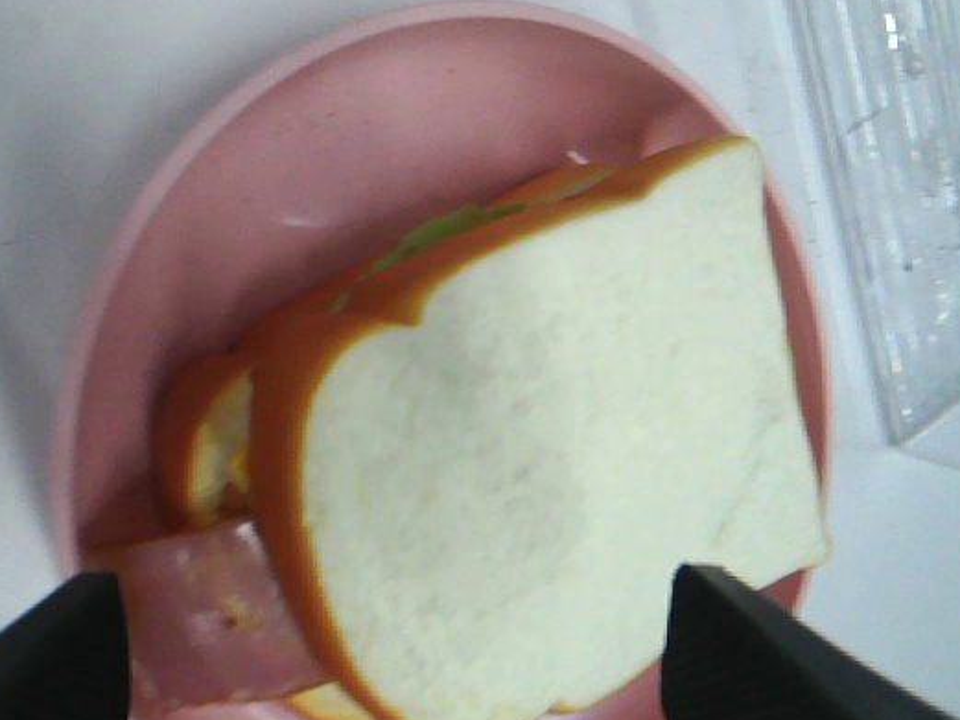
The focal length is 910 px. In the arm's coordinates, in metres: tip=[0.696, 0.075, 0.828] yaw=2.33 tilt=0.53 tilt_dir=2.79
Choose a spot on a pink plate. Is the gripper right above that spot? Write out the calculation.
Pink plate: pixel (411, 113)
Spot straight below the gripper: (259, 532)
Error right in the image: about 0.049 m
Error up in the image: about 0.083 m
Image right, in the arm's axes = (cos(yaw), sin(yaw)) = (cos(2.33), sin(2.33)) = (-0.688, 0.725)
Image up, in the arm's axes = (-sin(yaw), cos(yaw)) = (-0.725, -0.688)
Move = error right * image right + error up * image up = 0.049 * (-0.688, 0.725) + 0.083 * (-0.725, -0.688) = (-0.094, -0.022) m
New position = tip + move = (0.696, 0.075) + (-0.094, -0.022) = (0.602, 0.053) m
Distance to move = sqrt((-0.094)^2 + (-0.022)^2) = 0.097 m
Lined up (within 0.02 m)? 0.097 >= 0.02, so no
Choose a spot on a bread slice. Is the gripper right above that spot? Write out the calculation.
Bread slice: pixel (542, 415)
Spot straight below the gripper: (259, 532)
Error right in the image: about 0.055 m
Error up in the image: about 0.020 m
Image right, in the arm's axes = (cos(yaw), sin(yaw)) = (cos(2.33), sin(2.33)) = (-0.688, 0.725)
Image up, in the arm's axes = (-sin(yaw), cos(yaw)) = (-0.725, -0.688)
Move = error right * image right + error up * image up = 0.055 * (-0.688, 0.725) + 0.020 * (-0.725, -0.688) = (-0.052, 0.026) m
New position = tip + move = (0.696, 0.075) + (-0.052, 0.026) = (0.644, 0.101) m
Distance to move = sqrt((-0.052)^2 + 0.026^2) = 0.058 m
Lined up (within 0.02 m)? 0.058 >= 0.02, so no
